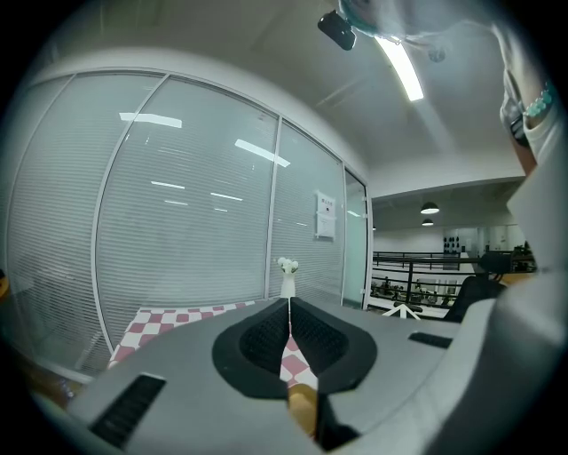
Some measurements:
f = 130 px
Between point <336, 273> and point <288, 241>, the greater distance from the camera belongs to point <336, 273>.
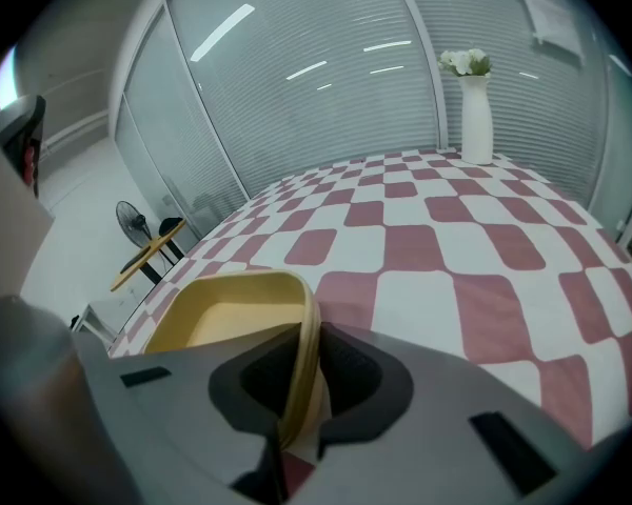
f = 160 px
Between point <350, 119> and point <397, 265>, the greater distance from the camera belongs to point <350, 119>.
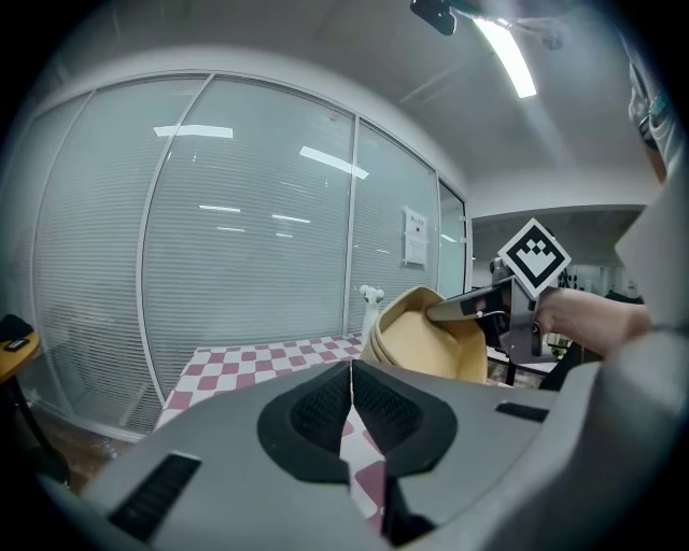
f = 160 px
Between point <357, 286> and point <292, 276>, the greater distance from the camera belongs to point <357, 286>.
